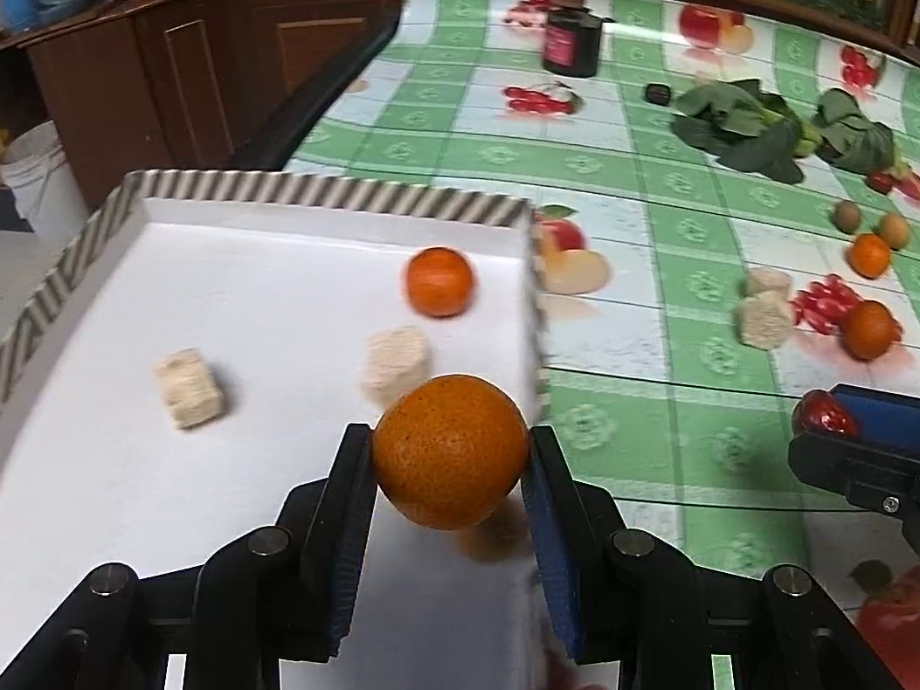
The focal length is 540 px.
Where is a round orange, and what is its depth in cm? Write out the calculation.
Pixel: (441, 282)
Endpoints: (404, 282), (474, 282)
Size in the image = 474 - 404 = 70 px
True size ~ 3.1 cm
Distance from the camera = focal length * true size / size in the image = 540 * 3.1 / 70 = 23.9 cm
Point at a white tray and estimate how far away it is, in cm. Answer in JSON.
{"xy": [67, 471], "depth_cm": 17.6}
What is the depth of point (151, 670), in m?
0.060
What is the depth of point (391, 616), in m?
0.156
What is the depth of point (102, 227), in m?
0.237
